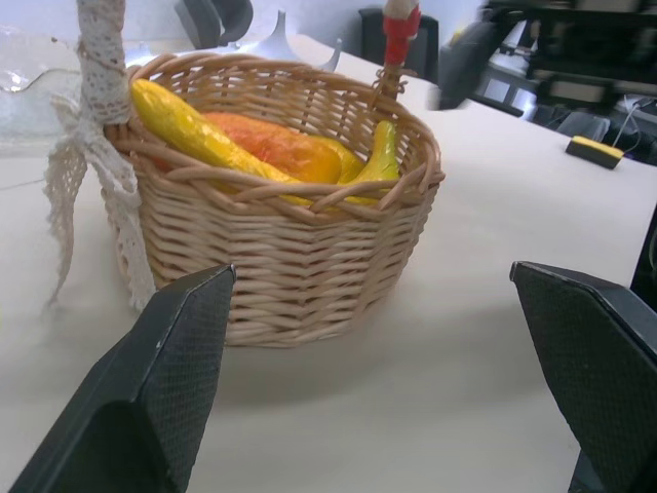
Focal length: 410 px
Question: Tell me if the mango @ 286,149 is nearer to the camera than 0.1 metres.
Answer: no

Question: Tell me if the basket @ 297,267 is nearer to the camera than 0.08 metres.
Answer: no

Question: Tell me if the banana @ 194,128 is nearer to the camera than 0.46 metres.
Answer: yes

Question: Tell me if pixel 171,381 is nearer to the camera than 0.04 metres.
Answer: no

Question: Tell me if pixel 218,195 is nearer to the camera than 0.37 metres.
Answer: yes

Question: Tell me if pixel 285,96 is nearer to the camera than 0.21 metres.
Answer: no

